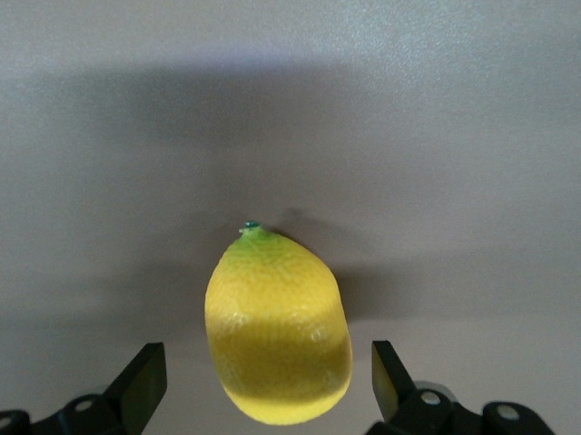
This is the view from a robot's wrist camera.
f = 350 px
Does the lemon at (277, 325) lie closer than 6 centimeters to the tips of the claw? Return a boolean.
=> True
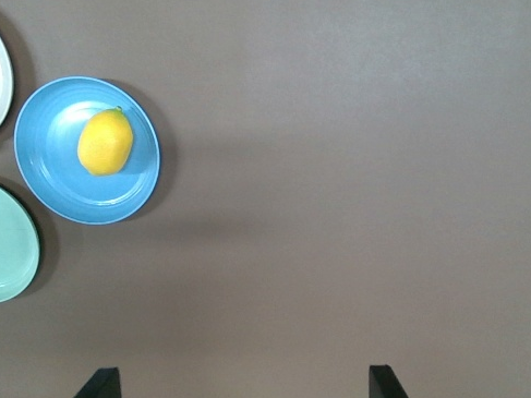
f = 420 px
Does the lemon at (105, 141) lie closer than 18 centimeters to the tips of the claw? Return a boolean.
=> False
